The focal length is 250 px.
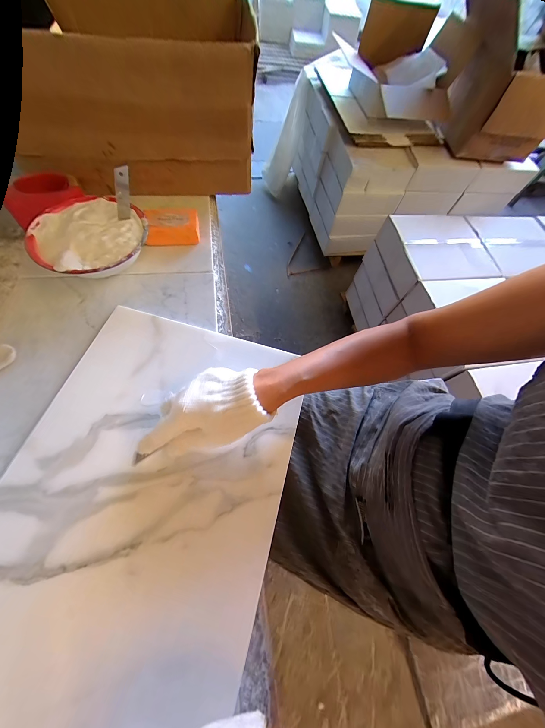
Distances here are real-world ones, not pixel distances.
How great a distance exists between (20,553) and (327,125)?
1.734m

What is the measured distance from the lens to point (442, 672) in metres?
0.386

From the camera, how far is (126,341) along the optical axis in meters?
0.364

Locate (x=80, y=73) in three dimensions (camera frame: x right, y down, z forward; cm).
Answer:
(-28.0, -42.3, 36.7)

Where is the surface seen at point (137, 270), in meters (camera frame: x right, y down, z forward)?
(-0.232, -0.160, 0.432)

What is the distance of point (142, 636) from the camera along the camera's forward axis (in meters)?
0.236

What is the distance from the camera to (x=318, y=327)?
4.069 ft

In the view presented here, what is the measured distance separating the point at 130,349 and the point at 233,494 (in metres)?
0.241

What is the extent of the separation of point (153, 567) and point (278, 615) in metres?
0.943

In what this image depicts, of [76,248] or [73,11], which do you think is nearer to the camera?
[76,248]

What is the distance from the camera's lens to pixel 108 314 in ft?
1.279

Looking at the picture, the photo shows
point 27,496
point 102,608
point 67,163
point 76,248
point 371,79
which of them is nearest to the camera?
point 102,608

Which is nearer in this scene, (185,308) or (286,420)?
(286,420)

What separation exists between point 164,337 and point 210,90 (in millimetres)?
385

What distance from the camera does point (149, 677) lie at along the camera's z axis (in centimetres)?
22.5

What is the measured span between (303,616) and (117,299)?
3.897 feet

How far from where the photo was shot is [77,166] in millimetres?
460

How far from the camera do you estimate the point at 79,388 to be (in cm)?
33.3

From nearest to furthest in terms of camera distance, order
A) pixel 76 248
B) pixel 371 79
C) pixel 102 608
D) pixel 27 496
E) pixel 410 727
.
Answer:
pixel 102 608
pixel 27 496
pixel 76 248
pixel 410 727
pixel 371 79

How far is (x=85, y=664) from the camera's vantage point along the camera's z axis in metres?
0.225

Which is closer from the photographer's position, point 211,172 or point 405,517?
point 405,517

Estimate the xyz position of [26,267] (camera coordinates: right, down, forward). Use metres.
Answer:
(-0.412, -0.161, 0.422)

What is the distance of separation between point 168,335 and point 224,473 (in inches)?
8.22
